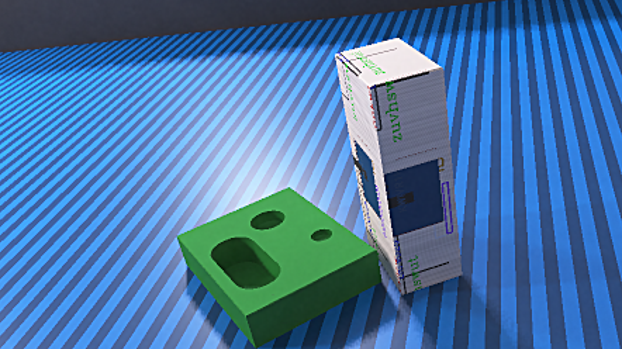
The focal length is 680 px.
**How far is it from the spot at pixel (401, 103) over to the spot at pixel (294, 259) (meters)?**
0.120

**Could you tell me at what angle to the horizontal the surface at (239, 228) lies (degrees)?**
0

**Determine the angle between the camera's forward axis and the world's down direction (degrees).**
63

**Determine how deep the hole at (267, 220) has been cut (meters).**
0.008

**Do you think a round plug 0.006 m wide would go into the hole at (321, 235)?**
Yes.

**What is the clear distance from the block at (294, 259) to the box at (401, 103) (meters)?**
0.006

